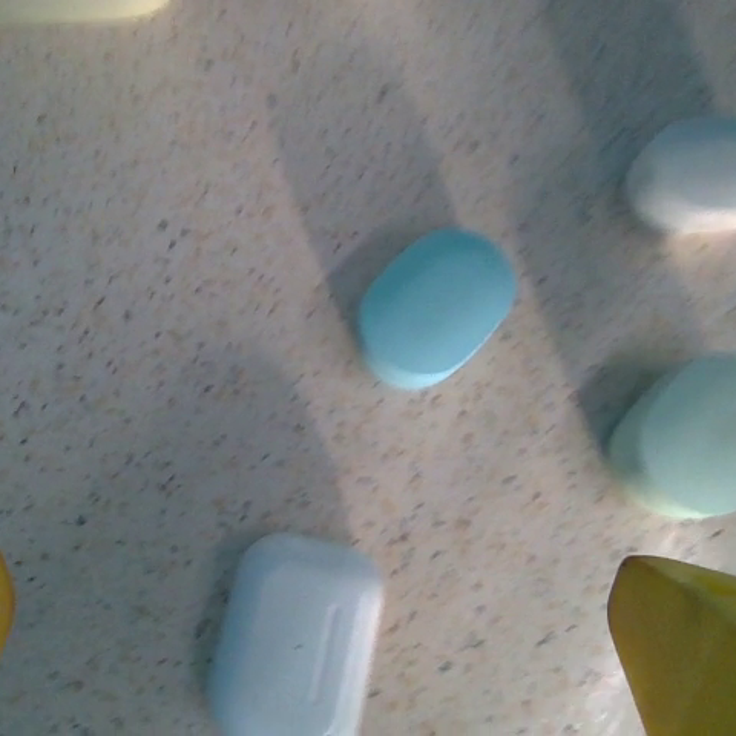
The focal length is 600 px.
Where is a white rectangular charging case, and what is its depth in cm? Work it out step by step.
Location: (296, 632)
Endpoints: (221, 627), (371, 656)
Size in the image = sqrt((371 - 221)^2 + (656 - 627)^2) = 153 px
Actual size: about 4.4 cm
Distance from the camera = focal length * actual size / size in the image = 600 * 4.4 / 153 = 17.3 cm
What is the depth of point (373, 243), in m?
0.229
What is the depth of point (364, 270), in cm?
22.5
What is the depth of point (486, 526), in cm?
19.9
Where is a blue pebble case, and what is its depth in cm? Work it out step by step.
Location: (436, 307)
Endpoints: (370, 370), (494, 245)
Size in the image = sqrt((494 - 370)^2 + (370 - 245)^2) = 176 px
Actual size: about 6.0 cm
Distance from the camera = focal length * actual size / size in the image = 600 * 6.0 / 176 = 20.5 cm
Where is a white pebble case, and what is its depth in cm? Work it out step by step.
Location: (707, 172)
Endpoints: (708, 117), (708, 232)
Size in the image = 232 - 117 = 115 px
Actual size: about 4.3 cm
Distance from the camera = focal length * actual size / size in the image = 600 * 4.3 / 115 = 22.4 cm
